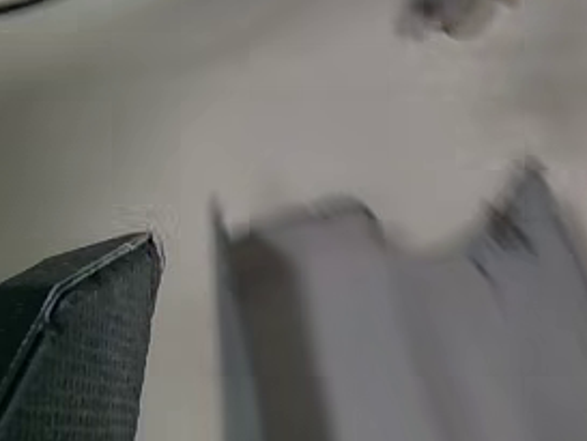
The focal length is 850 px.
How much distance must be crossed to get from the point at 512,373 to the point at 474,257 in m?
0.05

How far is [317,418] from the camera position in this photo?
25.9 centimetres

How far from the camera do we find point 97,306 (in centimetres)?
8.4

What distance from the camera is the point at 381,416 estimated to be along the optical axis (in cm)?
25.8

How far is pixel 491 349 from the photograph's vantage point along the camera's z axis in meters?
0.27

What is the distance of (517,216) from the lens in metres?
0.31

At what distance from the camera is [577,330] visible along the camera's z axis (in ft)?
0.89

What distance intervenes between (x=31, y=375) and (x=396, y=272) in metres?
0.24

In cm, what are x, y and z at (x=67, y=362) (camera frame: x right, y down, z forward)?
(-1.9, 1.2, 7.6)

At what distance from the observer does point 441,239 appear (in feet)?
1.00

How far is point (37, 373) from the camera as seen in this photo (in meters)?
0.07

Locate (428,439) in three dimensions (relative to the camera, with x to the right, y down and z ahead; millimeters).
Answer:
(41, 65, 250)

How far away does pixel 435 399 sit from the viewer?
0.26 metres

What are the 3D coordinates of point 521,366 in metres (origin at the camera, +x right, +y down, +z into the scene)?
(0.072, 0.047, 0.264)
